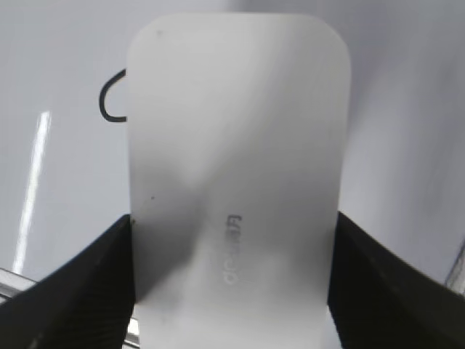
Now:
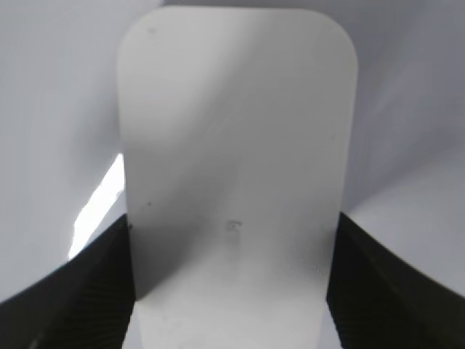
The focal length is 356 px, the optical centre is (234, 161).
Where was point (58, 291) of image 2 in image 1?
on the gripper
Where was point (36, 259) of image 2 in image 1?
[47, 212]
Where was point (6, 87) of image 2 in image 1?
[14, 103]
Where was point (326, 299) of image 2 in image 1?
on the gripper
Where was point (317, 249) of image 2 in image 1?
moved
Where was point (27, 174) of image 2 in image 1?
[32, 153]
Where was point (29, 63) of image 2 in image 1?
[22, 86]
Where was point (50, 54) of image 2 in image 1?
[30, 78]
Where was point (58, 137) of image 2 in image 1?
[43, 125]
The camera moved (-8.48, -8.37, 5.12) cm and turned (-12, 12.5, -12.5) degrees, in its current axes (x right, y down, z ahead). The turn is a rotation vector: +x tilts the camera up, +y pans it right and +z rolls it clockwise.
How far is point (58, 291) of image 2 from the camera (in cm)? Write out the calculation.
Same point in image 1: it moves with the camera, so can't triangulate
Depth: about 7.5 cm
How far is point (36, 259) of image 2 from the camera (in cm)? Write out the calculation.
Same point in image 1: (47, 212)
Lens distortion: small
Without the rotation = (47, 212) rotated by (12, -12.5, 12.5) degrees = (-67, 81)
Parallax in y = 81 - 259 = -178 px
Pixels from centre = 81 - 161 = -80 px
Depth = (focal length * move down - pixels from centre * move ahead) / parallax = (356 * (-8.37) - (-80) * 5.12) / (-178) = (-2979.72 - (-409.6)) / (-178) = -2570.12 / (-178) = 14.4 cm
